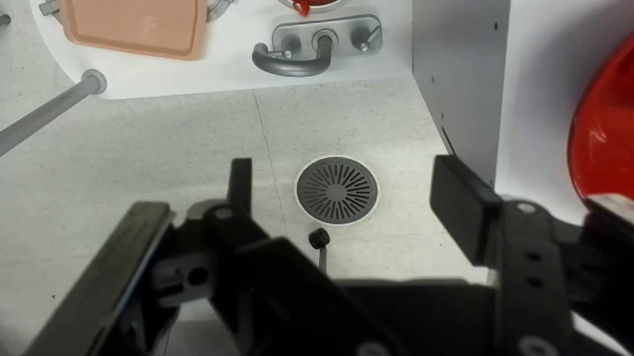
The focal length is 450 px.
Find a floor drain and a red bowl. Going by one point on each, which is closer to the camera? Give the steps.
Floor drain: pixel (336, 182), depth ≈ 131.9 cm
Red bowl: pixel (615, 127), depth ≈ 26.4 cm
Comparison: 26.4 < 131.9
Answer: red bowl
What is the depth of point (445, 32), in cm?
43.2
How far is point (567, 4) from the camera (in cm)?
25.9
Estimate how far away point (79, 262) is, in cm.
166.6
